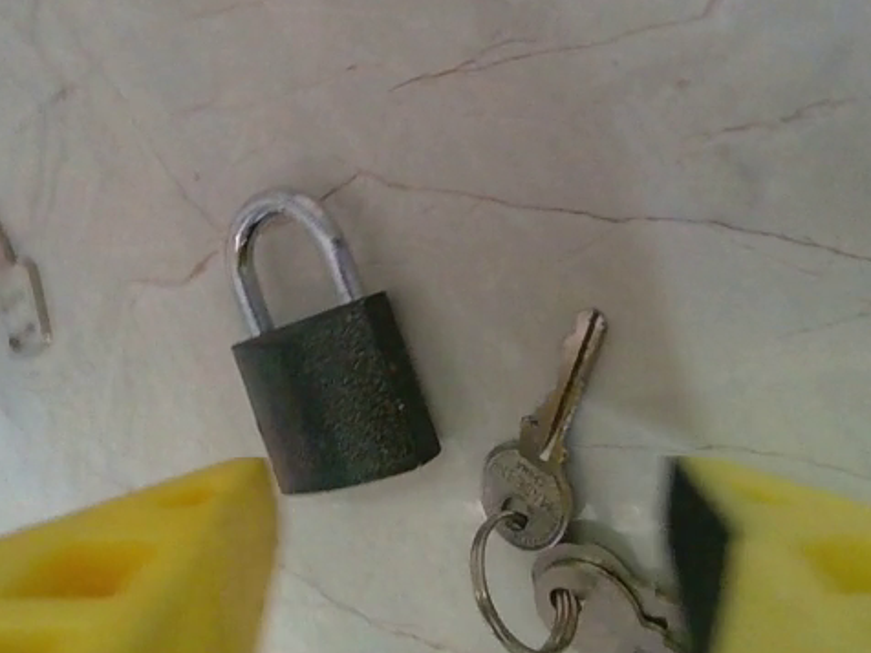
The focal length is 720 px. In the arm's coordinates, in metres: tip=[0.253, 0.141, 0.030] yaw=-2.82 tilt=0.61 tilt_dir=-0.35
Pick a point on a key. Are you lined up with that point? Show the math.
Key: pixel (527, 483)
Going straight down, the gripper lands at: (532, 443)
Gap right in the image ≈ -0.001 m
Gap up in the image ≈ -0.007 m
Image right, in the arm's axes = (cos(yaw), sin(yaw)) = (cos(-2.82), sin(-2.82)) = (-0.949, -0.316)
Image up, in the arm's axes = (-sin(yaw), cos(yaw)) = (0.316, -0.949)
Move = gap right · image right + gap up · image up = -0.001 · (-0.949, -0.316) + (-0.007) · (0.316, -0.949) = (-0.001, 0.007) m
New position = tip + move = (0.253, 0.141) + (-0.001, 0.007) = (0.252, 0.148) m
Length of the move = √((-0.001)² + 0.007²) = 0.007 m
Lined up (within 0.02 m)? 0.007 < 0.02, so yes
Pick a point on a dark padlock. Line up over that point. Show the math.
Dark padlock: pixel (332, 386)
Going straight down, the gripper lands at: (532, 443)
Gap right in the image ≈ -0.029 m
Gap up in the image ≈ 0.008 m
Image right, in the arm's axes = (cos(yaw), sin(yaw)) = (cos(-2.82), sin(-2.82)) = (-0.949, -0.316)
Image up, in the arm's axes = (-sin(yaw), cos(yaw)) = (0.316, -0.949)
Move = gap right · image right + gap up · image up = -0.029 · (-0.949, -0.316) + 0.008 · (0.316, -0.949) = (0.030, 0.002) m
New position = tip + move = (0.253, 0.141) + (0.030, 0.002) = (0.283, 0.143) m
Length of the move = √(0.030² + 0.002²) = 0.030 m
Lined up before the move (within 0.02 m)? 0.030 ≥ 0.02, so no
